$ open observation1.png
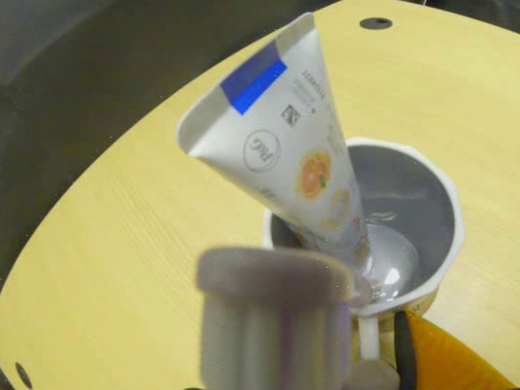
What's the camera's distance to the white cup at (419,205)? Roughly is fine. Around 140 millimeters
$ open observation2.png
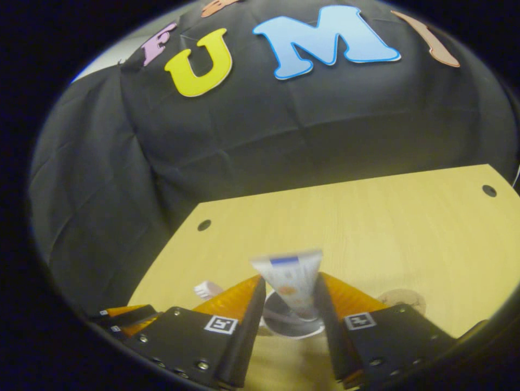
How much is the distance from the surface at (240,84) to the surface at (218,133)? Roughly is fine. Around 216 millimeters
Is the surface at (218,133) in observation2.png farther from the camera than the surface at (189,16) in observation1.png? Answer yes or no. Yes
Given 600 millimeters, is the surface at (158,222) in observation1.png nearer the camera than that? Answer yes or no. Yes
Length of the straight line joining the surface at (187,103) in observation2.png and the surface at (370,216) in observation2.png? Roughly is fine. Around 718 millimeters
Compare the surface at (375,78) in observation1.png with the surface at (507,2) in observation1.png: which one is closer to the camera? The surface at (375,78) in observation1.png
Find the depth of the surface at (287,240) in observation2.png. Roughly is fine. Around 352 millimeters
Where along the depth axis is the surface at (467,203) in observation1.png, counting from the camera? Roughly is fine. Around 224 millimeters
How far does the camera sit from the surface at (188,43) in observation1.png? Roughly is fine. Around 456 millimeters
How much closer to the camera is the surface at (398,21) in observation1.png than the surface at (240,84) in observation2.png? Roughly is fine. 69 millimeters
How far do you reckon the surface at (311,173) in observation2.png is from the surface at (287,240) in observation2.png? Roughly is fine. Around 290 millimeters
